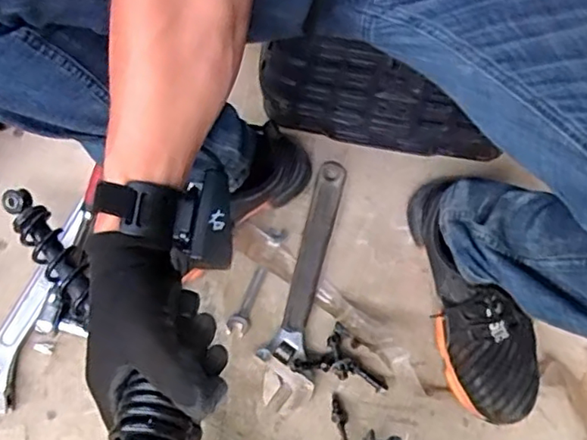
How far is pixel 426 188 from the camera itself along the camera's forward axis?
0.695m

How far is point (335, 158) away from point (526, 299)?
0.996 feet

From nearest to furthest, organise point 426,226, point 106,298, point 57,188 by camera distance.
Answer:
point 106,298 < point 426,226 < point 57,188

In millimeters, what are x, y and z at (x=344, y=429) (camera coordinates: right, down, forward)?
(56, 229, 649)

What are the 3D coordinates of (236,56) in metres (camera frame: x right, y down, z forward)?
(-0.040, -0.114, 0.415)

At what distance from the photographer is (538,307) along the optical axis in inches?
20.34

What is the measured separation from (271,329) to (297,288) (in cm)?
5.7

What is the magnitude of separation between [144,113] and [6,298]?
41.7 cm

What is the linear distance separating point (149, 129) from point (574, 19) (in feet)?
0.921

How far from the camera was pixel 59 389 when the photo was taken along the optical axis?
663 millimetres

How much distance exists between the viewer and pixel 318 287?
27.48 inches

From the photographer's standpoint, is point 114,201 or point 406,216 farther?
point 406,216

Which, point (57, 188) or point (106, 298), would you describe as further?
point (57, 188)

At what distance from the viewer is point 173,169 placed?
0.407m

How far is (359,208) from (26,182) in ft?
1.347

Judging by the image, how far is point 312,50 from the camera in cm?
61.2

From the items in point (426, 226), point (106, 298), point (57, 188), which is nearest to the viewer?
point (106, 298)

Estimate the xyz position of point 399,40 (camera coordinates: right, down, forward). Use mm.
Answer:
(84, -142, 472)

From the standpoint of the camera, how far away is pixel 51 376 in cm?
66.8

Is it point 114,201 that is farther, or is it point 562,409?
point 562,409

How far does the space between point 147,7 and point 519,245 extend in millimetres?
352

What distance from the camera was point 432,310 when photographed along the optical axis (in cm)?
69.6

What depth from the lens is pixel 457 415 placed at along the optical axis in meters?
0.666
